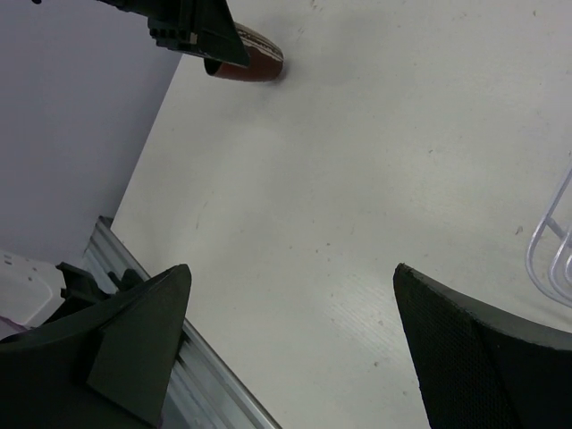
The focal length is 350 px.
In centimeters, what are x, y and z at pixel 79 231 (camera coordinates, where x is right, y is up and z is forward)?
(-43.4, -2.4, 71.0)

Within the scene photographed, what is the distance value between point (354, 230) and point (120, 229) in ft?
1.674

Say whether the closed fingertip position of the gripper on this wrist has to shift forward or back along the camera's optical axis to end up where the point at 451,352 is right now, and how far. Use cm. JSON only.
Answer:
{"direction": "back", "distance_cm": 5.5}

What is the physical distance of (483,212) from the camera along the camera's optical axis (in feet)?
0.921

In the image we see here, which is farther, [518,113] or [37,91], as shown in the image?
[37,91]

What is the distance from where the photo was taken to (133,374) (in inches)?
3.76

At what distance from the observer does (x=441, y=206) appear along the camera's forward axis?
303mm

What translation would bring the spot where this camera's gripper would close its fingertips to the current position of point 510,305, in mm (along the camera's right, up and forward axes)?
(162, -45, 107)

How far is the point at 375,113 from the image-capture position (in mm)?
365

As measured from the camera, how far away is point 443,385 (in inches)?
3.93

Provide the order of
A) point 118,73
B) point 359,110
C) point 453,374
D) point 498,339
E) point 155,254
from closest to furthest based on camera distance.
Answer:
point 498,339 → point 453,374 → point 359,110 → point 155,254 → point 118,73

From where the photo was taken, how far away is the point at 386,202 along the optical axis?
336 millimetres

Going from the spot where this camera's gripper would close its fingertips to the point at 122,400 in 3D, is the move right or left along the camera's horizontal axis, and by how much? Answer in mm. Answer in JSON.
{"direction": "left", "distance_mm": 43}

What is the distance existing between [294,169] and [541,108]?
0.801 feet

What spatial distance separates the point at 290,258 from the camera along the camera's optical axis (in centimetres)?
39.5

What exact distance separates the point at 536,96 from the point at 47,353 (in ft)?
1.118

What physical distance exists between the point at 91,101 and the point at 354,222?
0.558 meters

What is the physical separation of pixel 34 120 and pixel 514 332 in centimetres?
73.4

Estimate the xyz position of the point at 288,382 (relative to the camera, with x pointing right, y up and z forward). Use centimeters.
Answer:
(-0.5, -16.7, 36.2)

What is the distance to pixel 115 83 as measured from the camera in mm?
649

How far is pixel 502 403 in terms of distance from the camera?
7.2 centimetres

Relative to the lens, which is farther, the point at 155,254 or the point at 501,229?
the point at 155,254

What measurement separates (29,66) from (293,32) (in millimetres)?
434

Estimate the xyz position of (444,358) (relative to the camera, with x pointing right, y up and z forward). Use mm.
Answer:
(43, -39, 99)

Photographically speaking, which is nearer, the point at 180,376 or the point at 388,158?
the point at 388,158

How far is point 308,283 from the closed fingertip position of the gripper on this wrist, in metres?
0.229

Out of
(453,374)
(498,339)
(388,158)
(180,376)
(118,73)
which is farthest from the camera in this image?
(118,73)
